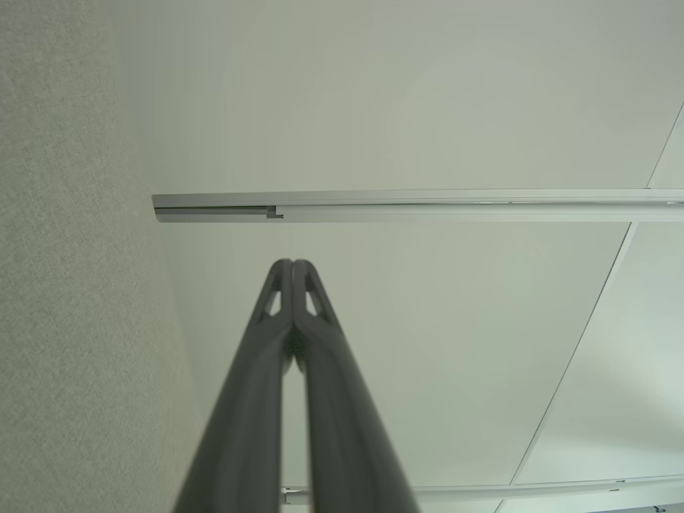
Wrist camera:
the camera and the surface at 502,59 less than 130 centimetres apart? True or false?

True

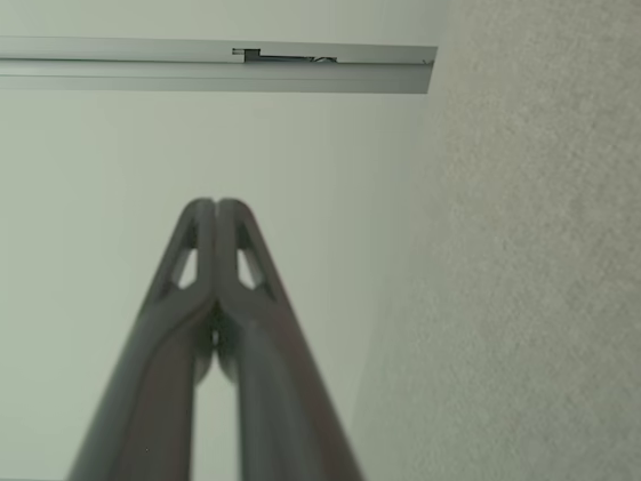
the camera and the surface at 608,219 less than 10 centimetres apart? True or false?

False

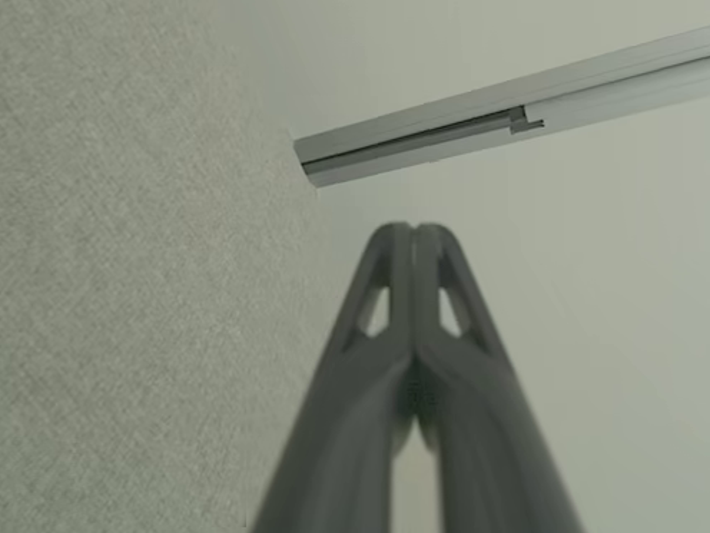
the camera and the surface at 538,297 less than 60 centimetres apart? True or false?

False

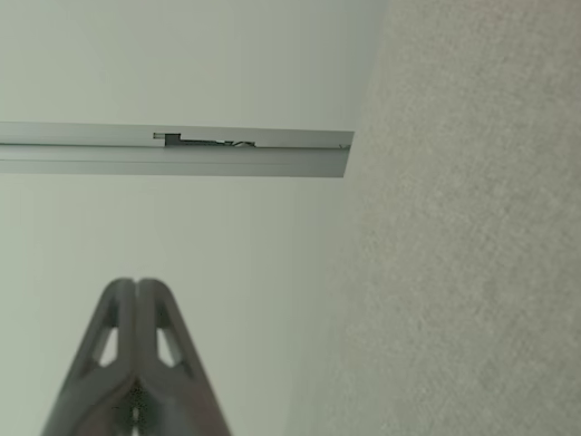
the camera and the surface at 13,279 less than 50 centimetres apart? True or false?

False

